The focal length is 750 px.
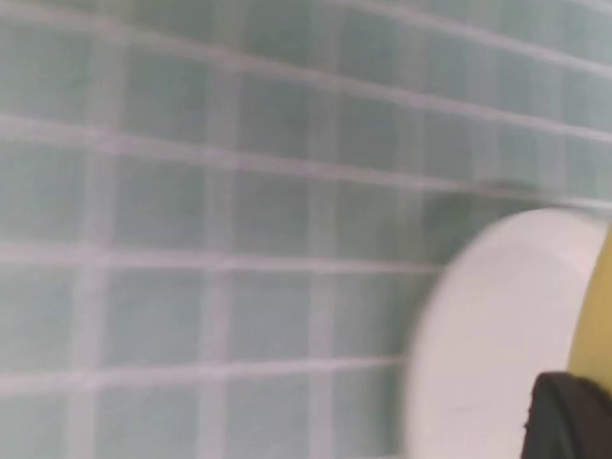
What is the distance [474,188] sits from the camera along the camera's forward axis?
33.0 cm

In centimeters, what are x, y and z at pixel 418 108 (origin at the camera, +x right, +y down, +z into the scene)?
(4.8, -5.2, 32.1)

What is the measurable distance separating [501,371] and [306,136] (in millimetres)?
126

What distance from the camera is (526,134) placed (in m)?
0.352

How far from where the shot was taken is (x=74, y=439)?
226mm

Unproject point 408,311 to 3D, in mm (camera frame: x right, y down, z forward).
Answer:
(41, 33, 300)

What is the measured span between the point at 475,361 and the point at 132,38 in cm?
18.0

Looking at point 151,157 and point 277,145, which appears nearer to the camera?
point 151,157

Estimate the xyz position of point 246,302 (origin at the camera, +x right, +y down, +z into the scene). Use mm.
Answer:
(-21, 26, 263)

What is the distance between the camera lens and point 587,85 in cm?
37.8

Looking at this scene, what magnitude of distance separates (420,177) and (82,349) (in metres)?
0.156

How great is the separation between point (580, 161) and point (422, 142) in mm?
93

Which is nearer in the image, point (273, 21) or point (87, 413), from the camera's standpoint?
point (87, 413)

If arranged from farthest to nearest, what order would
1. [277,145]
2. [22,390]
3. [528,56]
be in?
[528,56], [277,145], [22,390]

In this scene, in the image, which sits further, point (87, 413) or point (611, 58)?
point (611, 58)

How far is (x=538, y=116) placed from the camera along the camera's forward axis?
1.174 ft

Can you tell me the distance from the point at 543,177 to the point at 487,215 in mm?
39

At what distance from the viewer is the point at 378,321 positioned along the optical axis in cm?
29.2

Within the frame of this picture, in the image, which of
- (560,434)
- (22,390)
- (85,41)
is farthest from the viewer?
(85,41)

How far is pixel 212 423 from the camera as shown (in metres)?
0.249

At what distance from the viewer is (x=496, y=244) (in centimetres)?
32.2

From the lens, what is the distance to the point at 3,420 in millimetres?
217

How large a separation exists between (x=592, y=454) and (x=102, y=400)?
6.96 inches
